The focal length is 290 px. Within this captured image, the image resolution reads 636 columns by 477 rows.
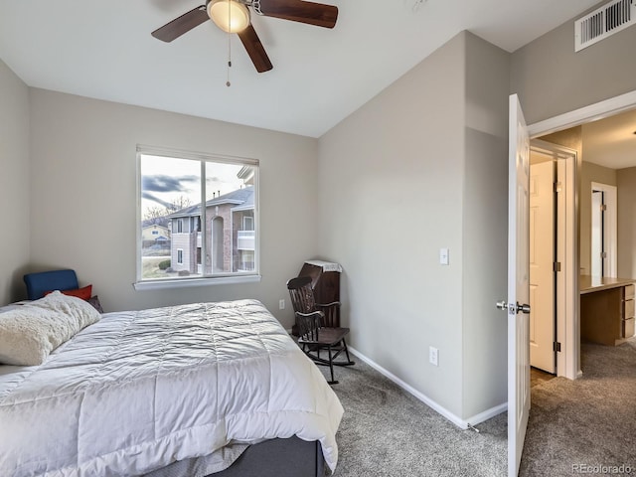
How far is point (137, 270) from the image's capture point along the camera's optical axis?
10.1 feet

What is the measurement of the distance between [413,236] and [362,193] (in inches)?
34.6

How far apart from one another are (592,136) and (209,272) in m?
4.74

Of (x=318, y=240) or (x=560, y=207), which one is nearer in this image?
(x=560, y=207)

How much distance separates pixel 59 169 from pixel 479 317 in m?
3.87

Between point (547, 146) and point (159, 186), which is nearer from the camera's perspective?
point (547, 146)

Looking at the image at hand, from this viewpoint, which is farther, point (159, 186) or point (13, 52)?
point (159, 186)

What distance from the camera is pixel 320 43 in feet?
6.73

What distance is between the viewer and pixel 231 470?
4.33 ft

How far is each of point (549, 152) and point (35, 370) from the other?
369cm

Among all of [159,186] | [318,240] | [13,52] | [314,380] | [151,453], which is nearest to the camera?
[151,453]

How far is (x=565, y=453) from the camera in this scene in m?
1.72

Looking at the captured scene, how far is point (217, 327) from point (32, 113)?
107 inches

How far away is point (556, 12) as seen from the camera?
1.74 meters

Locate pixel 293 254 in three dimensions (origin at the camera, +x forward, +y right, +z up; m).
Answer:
(3.88, -0.33, -0.22)

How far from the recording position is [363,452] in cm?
172

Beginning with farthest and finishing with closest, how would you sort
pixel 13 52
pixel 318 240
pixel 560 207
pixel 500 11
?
1. pixel 318 240
2. pixel 560 207
3. pixel 13 52
4. pixel 500 11

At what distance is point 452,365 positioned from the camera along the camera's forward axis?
2014 millimetres

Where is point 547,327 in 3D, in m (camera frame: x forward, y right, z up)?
(2.76, 2.19, -0.85)

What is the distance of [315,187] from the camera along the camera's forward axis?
13.2 feet

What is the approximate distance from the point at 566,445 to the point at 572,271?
1475mm

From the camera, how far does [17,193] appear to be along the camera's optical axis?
8.01 ft

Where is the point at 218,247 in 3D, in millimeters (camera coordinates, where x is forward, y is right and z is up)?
(3586, -1241, -117)
